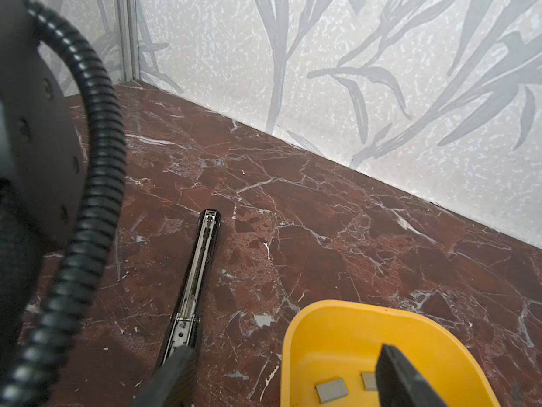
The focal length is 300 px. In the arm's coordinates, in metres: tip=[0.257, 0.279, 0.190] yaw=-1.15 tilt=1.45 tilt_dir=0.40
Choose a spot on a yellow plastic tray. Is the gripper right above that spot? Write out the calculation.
Yellow plastic tray: at (338, 332)
Spot straight below the gripper: below the image
Gap right in the image ~ 0.078 m
Gap up in the image ~ 0.109 m
Image right, in the arm's axes = (cos(yaw), sin(yaw)) = (cos(-1.15), sin(-1.15)) = (0.408, -0.913)
Image up, in the arm's axes = (-sin(yaw), cos(yaw)) = (0.913, 0.408)
Move = gap right * image right + gap up * image up = 0.078 * (0.408, -0.913) + 0.109 * (0.913, 0.408) = (0.131, -0.027) m
Goal = tip + move = (0.257, 0.279) + (0.131, -0.027) = (0.388, 0.252) m
Length of the move = sqrt(0.131**2 + (-0.027)**2) = 0.134 m
Lined up (within 0.02 m)? 0.134 >= 0.02, so no
